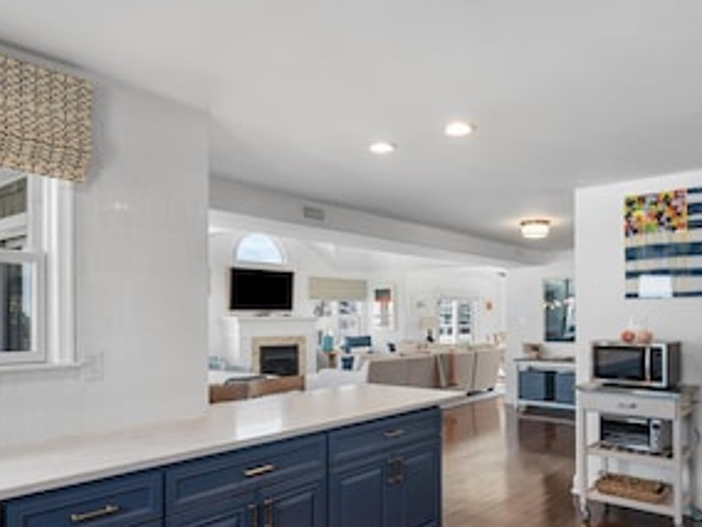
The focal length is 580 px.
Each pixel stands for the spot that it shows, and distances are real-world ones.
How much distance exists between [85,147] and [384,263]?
9.90m

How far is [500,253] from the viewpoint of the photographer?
7.89 m

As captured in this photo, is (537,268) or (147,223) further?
(537,268)

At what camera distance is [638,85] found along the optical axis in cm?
245

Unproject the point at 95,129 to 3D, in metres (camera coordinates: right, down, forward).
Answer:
(-1.05, -0.55, 2.74)

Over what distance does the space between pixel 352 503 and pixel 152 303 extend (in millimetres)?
1329

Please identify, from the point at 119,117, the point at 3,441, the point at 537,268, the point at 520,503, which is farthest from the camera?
the point at 537,268

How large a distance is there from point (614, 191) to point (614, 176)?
8.0 inches

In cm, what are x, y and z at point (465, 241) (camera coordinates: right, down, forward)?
(150, -26, 710)

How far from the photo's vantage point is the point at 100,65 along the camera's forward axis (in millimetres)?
2618

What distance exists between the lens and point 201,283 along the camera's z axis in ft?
9.98

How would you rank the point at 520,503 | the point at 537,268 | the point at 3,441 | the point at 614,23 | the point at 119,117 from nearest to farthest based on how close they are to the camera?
the point at 614,23, the point at 3,441, the point at 119,117, the point at 520,503, the point at 537,268

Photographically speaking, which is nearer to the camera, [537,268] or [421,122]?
[421,122]

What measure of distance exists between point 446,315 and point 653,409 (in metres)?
9.68

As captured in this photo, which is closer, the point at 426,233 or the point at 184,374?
the point at 184,374

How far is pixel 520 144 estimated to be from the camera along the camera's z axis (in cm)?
339

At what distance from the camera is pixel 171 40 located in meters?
2.34

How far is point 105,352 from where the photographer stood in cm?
269

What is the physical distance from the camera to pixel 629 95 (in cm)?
256

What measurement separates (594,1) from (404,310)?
11.1 meters

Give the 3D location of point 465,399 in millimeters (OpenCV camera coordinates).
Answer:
(1955, 2249, 9148)

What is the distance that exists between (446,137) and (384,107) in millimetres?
562

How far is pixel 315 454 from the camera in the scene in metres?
2.59
